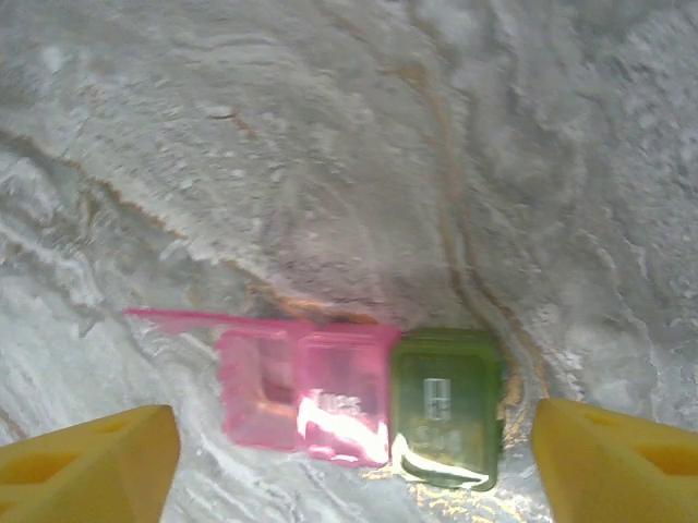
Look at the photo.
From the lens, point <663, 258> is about 11.5 cm away.
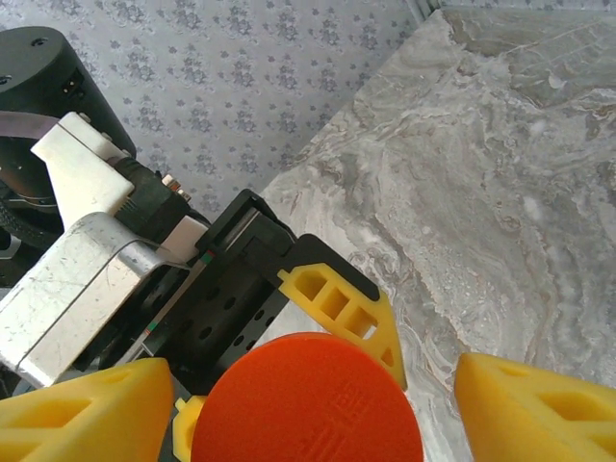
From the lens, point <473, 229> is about 41.4 cm away.
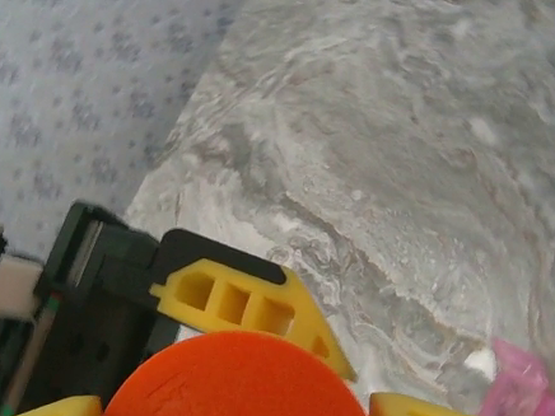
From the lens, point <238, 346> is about 8.0 cm away.
